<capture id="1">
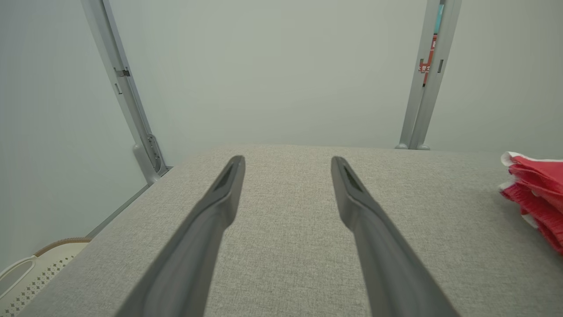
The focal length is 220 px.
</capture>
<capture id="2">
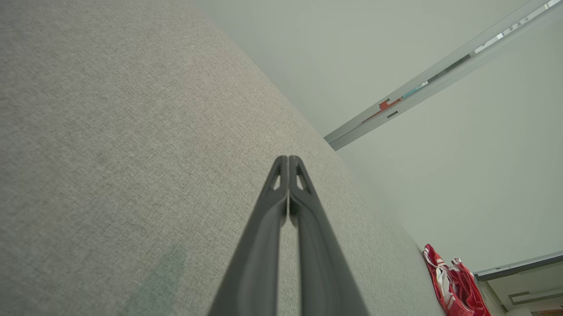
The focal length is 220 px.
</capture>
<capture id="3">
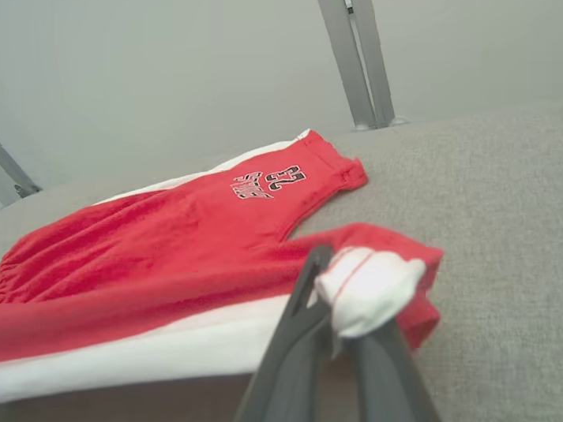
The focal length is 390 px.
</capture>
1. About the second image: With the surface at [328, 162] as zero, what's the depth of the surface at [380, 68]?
Along the viewing axis, the surface at [380, 68] lies beyond the surface at [328, 162] by 23.8 centimeters.
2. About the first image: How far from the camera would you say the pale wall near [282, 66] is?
From where the picture was taken, the pale wall near [282, 66] is about 67.0 centimeters away.
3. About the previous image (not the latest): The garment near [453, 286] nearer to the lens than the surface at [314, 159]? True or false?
false
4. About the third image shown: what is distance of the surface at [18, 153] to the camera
The z-distance from the camera to the surface at [18, 153] is 110.7 centimeters.
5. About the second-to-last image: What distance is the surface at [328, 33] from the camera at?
The camera is separated from the surface at [328, 33] by 62.0 centimeters.
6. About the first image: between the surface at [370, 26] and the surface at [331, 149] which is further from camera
In terms of distance to the camera, between the surface at [370, 26] and the surface at [331, 149] the larger belongs to the surface at [370, 26].
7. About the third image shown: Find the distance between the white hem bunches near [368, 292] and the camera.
The picture puts the white hem bunches near [368, 292] at a depth of 7.6 centimeters.
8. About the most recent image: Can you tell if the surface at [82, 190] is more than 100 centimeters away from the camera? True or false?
false
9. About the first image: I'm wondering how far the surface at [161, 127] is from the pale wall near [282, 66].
The estimated distance from the surface at [161, 127] to the pale wall near [282, 66] is 55.8 centimeters.
